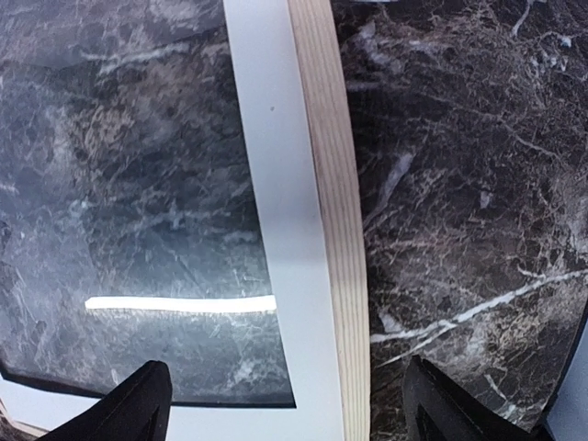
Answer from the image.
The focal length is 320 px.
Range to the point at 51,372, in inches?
6.9 inches.

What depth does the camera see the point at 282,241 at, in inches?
I'd say 5.2 inches.

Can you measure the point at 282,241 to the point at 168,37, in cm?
Just about 10.4 centimetres.

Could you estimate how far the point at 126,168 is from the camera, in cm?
Roughly 13.2 centimetres.

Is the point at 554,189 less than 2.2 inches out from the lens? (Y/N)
N

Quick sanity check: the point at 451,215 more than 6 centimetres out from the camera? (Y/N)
Y

